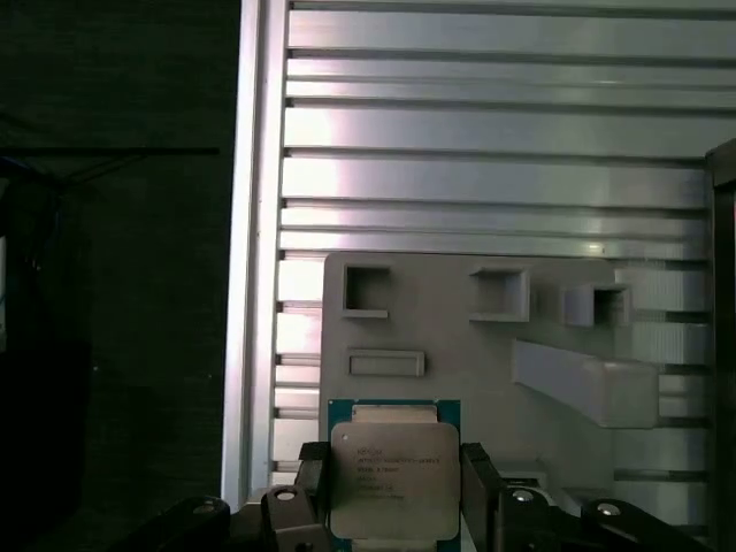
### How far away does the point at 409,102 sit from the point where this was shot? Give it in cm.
35.6 centimeters

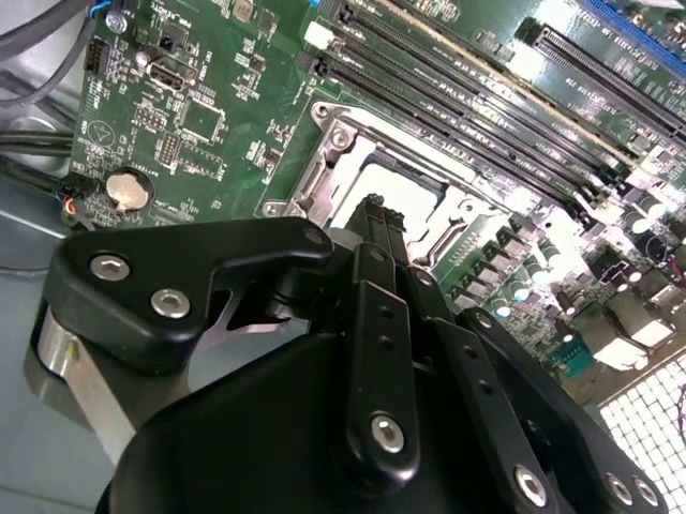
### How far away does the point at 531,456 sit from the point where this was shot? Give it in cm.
7.0 centimeters

